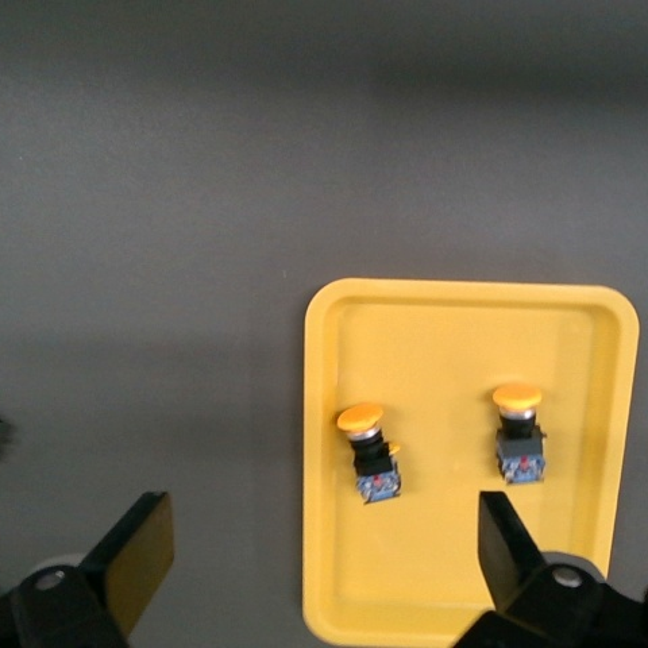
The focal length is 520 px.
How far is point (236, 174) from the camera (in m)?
0.433
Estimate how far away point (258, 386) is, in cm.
46.6
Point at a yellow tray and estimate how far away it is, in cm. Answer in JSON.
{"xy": [421, 350], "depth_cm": 45.1}
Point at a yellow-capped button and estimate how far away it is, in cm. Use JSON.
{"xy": [362, 417], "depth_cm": 43.3}
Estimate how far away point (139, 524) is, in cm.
13.0
